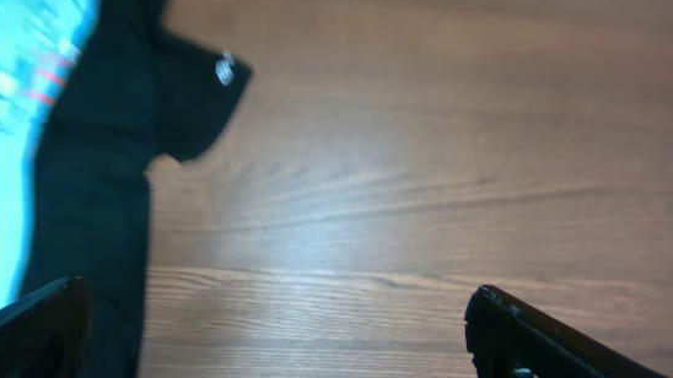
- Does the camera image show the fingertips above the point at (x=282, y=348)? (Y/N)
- Y
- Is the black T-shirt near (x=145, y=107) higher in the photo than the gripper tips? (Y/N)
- Y
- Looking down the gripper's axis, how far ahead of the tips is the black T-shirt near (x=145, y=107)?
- 356 millimeters
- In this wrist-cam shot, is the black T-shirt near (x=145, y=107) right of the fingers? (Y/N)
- N
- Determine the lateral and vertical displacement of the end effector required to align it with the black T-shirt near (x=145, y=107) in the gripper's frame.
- 153 millimeters to the left, then 74 millimeters down
